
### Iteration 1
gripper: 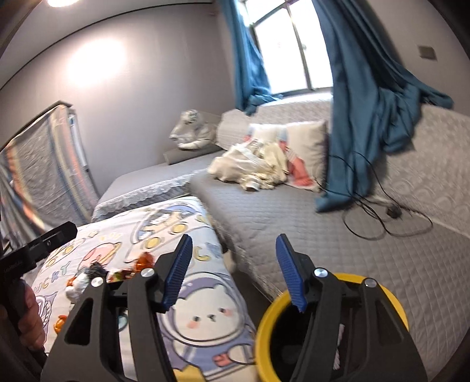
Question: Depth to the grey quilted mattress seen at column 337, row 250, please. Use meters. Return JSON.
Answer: {"estimate_m": 0.465}

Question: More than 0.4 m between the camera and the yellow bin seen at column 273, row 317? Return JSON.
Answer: {"estimate": false}

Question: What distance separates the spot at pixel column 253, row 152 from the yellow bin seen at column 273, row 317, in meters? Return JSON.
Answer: {"estimate_m": 0.989}

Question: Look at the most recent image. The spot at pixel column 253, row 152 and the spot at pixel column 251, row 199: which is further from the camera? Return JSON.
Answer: {"estimate": "spot at pixel column 253, row 152"}


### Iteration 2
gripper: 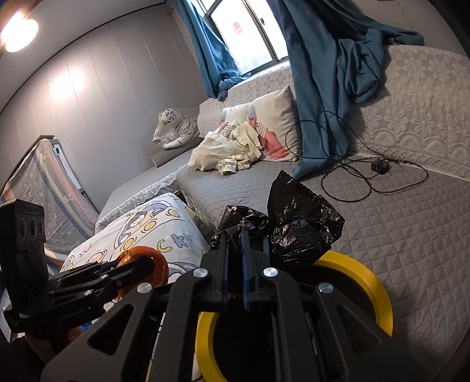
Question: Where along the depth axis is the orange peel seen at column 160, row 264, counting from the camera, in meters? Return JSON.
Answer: {"estimate_m": 0.150}

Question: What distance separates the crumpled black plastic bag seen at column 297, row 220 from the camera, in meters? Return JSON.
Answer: {"estimate_m": 0.139}


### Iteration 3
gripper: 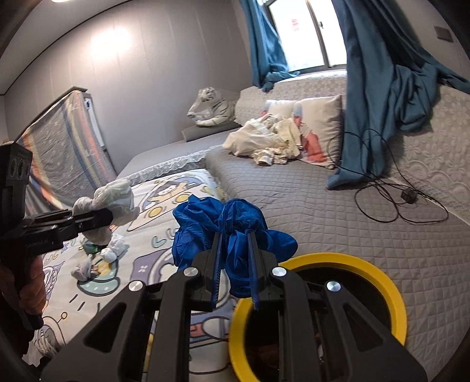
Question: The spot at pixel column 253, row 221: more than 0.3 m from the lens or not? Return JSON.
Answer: {"estimate": false}

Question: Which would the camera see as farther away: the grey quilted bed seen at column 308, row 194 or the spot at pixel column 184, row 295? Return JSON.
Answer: {"estimate": "grey quilted bed seen at column 308, row 194"}


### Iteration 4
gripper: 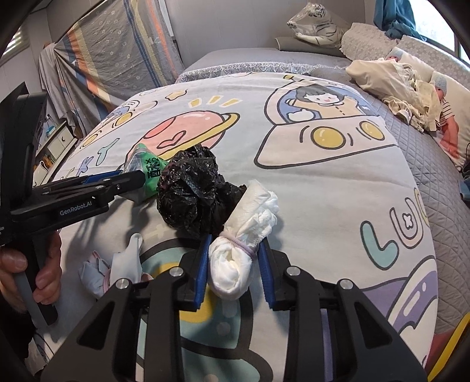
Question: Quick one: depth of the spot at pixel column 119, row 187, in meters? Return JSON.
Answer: {"estimate_m": 0.140}

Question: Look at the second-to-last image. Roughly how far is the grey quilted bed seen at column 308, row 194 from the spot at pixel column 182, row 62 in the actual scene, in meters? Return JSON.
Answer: {"estimate_m": 2.349}

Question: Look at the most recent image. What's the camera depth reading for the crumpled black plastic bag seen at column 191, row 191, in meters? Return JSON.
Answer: {"estimate_m": 0.117}

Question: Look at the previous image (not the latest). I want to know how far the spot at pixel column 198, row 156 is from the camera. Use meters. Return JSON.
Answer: {"estimate_m": 1.513}

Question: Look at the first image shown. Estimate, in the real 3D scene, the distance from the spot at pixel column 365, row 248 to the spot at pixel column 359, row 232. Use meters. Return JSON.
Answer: {"estimate_m": 0.086}

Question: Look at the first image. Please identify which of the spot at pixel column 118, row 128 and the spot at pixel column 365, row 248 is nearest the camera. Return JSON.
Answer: {"estimate": "spot at pixel column 365, row 248"}

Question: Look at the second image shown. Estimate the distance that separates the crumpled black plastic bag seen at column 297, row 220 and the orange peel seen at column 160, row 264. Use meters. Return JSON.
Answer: {"estimate_m": 0.129}

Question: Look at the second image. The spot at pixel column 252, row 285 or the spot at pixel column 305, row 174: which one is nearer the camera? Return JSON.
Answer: {"estimate": "spot at pixel column 252, row 285"}

